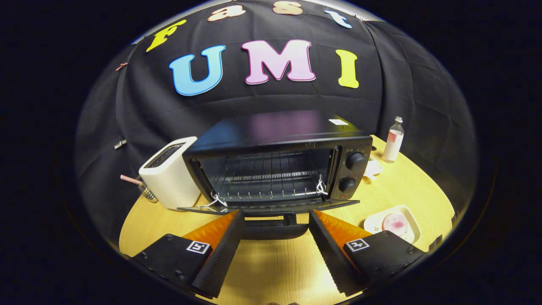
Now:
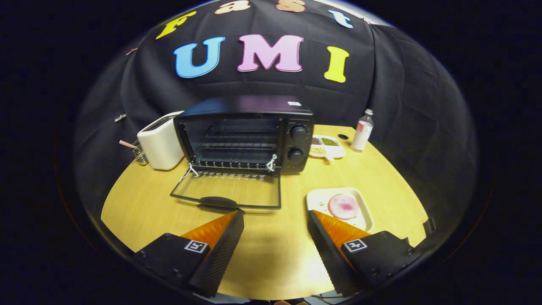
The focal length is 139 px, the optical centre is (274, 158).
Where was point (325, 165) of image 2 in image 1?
[367, 185]
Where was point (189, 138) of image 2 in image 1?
[207, 175]
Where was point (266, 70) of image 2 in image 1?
[278, 80]
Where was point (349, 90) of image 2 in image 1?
[363, 95]
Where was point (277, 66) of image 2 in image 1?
[289, 75]
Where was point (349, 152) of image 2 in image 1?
[383, 165]
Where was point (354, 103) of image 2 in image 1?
[370, 108]
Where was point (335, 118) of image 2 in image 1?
hidden
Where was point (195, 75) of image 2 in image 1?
[198, 91]
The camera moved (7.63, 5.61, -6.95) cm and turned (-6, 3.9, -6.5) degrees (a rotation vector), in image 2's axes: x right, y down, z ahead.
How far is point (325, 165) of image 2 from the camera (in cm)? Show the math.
In image 1: (367, 185)
Lens distortion: too large to triangulate
Estimated depth ~ 42.6 cm
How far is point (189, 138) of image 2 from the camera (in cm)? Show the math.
In image 1: (207, 175)
Lens distortion: too large to triangulate
Estimated depth ~ 31.1 cm
